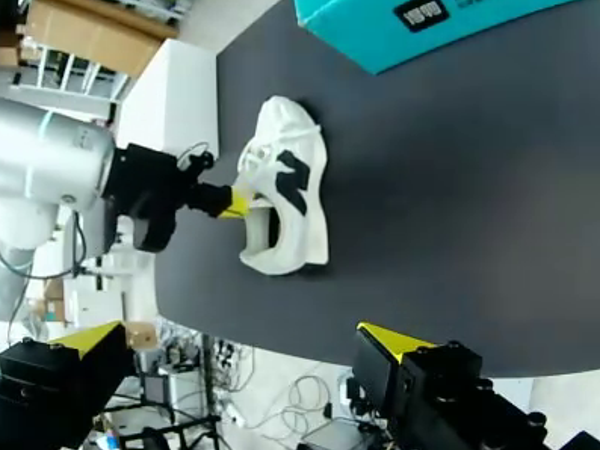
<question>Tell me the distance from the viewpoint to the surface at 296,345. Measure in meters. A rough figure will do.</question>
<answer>about 0.5 m</answer>
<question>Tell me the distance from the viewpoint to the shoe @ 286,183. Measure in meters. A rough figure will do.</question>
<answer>about 0.4 m</answer>
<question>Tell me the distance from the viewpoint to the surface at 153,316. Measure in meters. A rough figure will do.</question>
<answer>about 2.8 m</answer>
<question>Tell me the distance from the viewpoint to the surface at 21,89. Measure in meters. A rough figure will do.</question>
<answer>about 3.2 m</answer>
